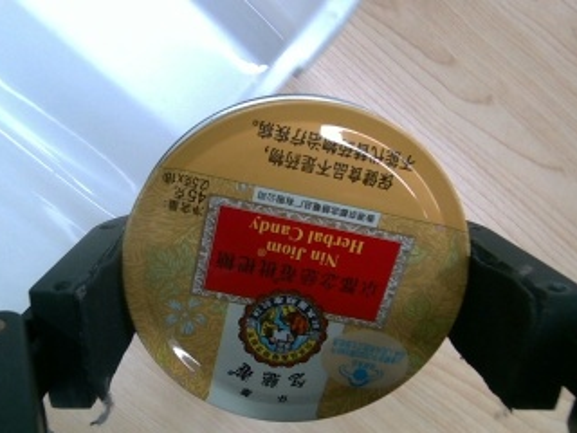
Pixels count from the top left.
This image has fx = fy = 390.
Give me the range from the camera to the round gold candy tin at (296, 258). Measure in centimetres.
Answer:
6.8 cm
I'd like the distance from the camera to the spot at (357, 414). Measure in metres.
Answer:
0.271 m
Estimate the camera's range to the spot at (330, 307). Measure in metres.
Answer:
0.072 m
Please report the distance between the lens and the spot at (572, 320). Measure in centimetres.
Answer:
6.5 cm
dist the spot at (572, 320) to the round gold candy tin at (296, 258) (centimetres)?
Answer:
4.4 cm
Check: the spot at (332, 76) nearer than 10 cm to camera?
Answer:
No
